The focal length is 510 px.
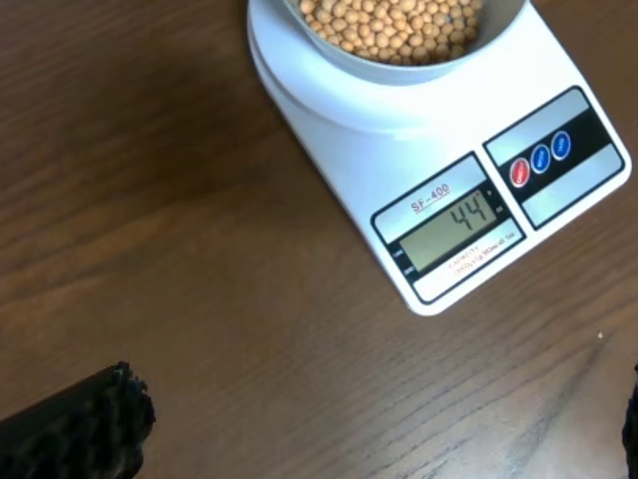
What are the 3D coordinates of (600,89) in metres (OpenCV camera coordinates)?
(0.171, -0.092, 0.287)

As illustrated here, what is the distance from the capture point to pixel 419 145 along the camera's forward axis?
263 millimetres

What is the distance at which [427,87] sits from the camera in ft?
0.81

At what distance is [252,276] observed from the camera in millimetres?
282

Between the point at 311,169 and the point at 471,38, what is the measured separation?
0.360ft

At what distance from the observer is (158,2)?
303mm

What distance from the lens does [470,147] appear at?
264 mm

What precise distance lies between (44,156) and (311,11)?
6.43 inches

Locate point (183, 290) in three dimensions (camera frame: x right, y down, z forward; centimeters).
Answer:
(-7.0, 2.7, 28.3)

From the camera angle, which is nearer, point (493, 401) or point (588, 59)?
point (493, 401)

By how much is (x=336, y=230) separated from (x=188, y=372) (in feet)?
0.35

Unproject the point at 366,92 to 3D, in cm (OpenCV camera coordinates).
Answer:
(2.4, -7.3, 25.0)

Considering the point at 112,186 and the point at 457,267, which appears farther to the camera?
the point at 112,186

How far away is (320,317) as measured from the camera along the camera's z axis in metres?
0.28

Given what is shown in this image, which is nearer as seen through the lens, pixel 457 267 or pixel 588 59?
pixel 457 267

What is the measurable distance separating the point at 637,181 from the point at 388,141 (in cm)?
15.4

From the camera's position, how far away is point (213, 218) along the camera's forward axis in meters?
0.29

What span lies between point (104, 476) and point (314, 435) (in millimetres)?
191

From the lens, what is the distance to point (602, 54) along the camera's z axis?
290 mm

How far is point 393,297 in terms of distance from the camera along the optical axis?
0.28 metres

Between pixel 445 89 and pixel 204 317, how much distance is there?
17.3 cm
